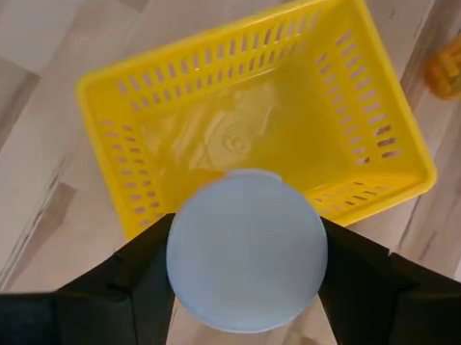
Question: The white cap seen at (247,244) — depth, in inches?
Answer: Approximately 3.3 inches.

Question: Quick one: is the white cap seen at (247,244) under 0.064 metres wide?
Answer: Yes.

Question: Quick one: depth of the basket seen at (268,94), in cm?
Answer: That's 21.0 centimetres.

